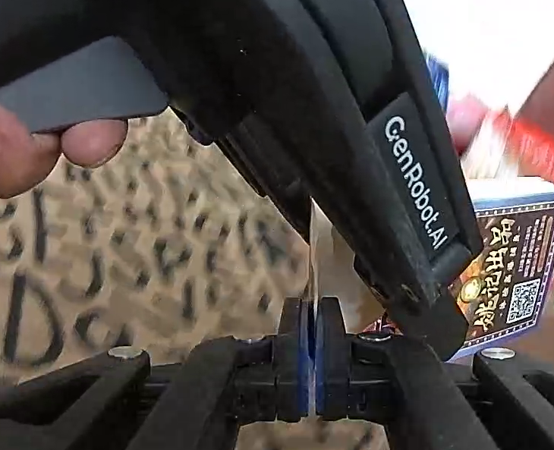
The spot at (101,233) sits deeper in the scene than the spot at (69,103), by 209 millimetres.
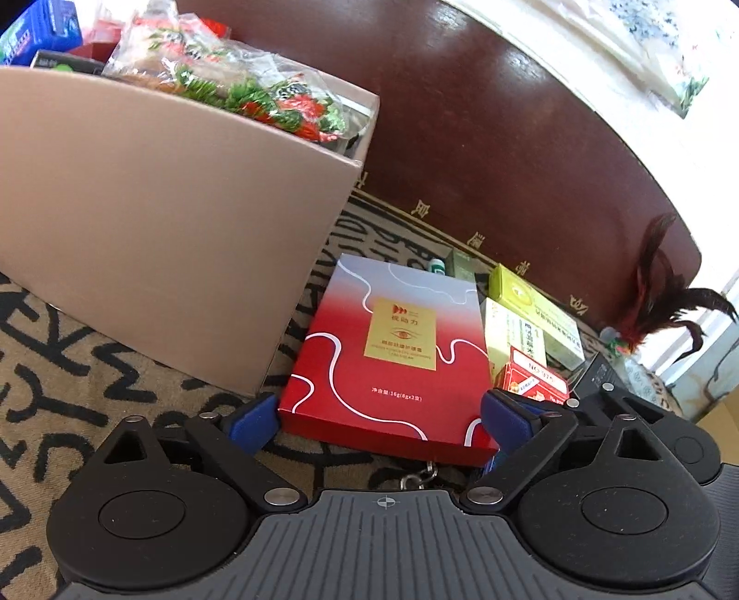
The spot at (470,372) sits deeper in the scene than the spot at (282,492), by 113 millimetres.
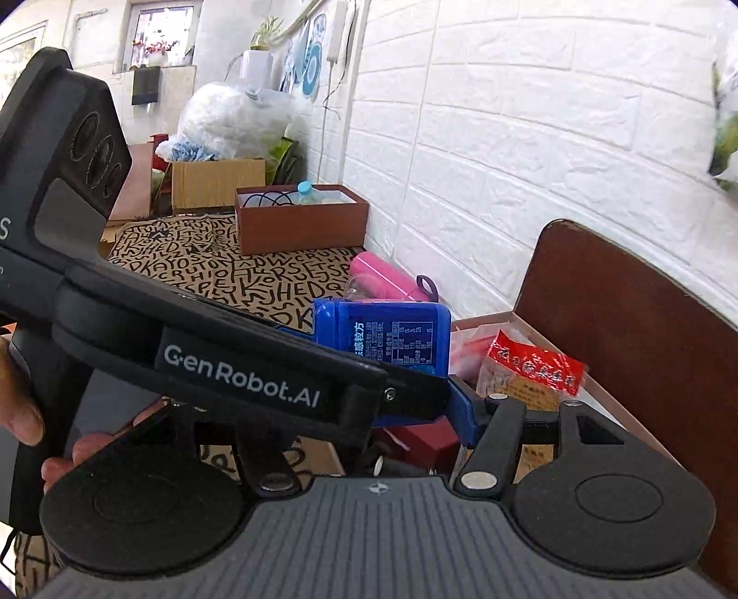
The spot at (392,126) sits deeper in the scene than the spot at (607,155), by 350 millimetres.
